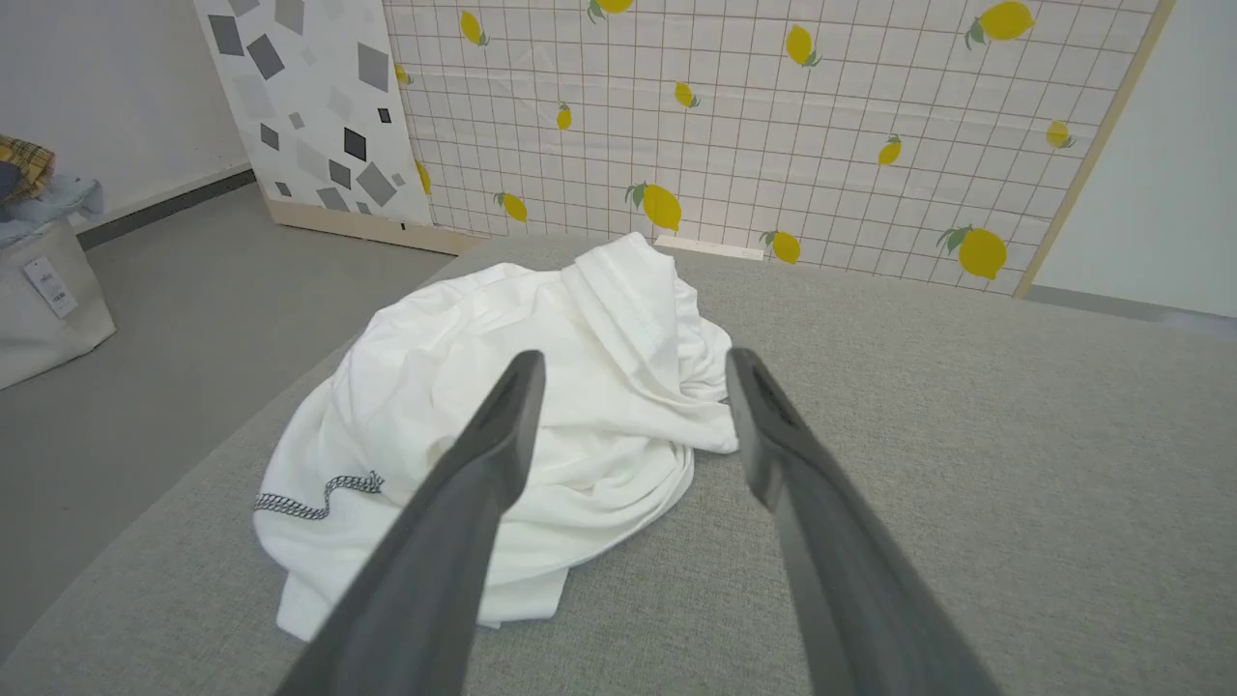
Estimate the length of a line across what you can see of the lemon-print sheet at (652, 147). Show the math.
Actual span ≈ 124.8 cm
Edge pixels: (414, 147), (1090, 147)
Apparent span = 1090 − 414 = 676 px
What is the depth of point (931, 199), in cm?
81.1
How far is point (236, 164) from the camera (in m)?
1.58
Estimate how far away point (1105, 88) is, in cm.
65.1
